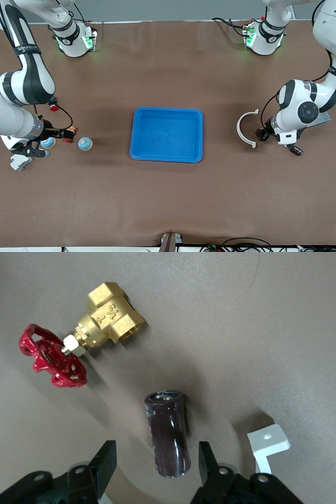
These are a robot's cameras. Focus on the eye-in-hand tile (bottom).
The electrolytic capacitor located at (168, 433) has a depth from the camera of 143 millimetres.
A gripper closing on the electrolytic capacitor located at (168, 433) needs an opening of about 26 millimetres.
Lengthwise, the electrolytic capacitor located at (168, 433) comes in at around 65 millimetres.
